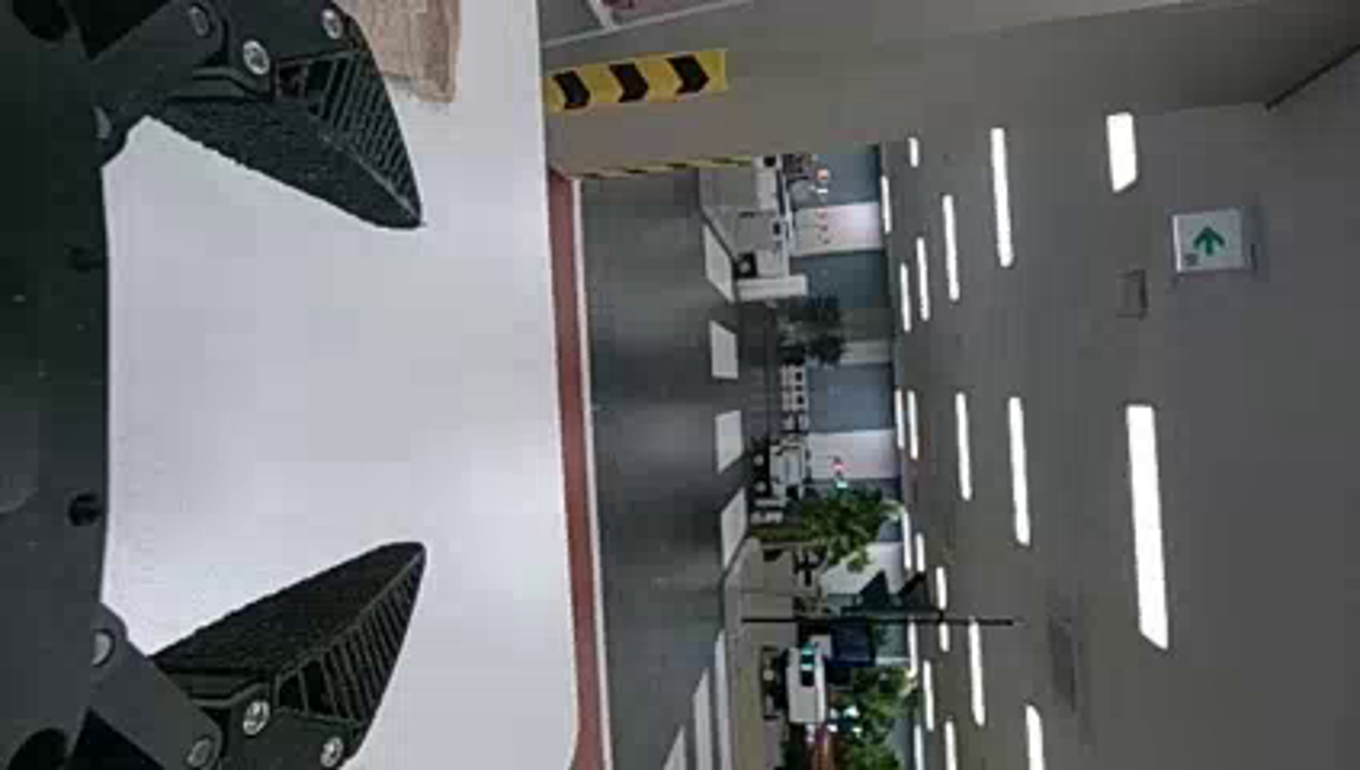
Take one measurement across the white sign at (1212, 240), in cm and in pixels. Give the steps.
Real size ~ 22.2 cm
Opposite edges: (1212, 213), (1212, 271)
Apparent size = 271 - 213 = 58 px
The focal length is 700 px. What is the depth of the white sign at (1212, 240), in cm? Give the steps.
Distance from the camera = focal length * real size / apparent size = 700 * 22.2 / 58 = 267.9 cm
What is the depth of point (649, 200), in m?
4.60
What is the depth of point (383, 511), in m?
0.37
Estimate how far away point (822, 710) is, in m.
7.90
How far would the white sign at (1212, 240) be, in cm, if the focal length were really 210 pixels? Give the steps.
Distance from the camera = focal length * real size / apparent size = 210 * 22.2 / 58 = 80.4 cm
